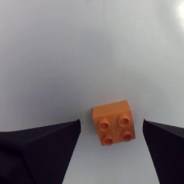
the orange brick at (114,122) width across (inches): 1.2
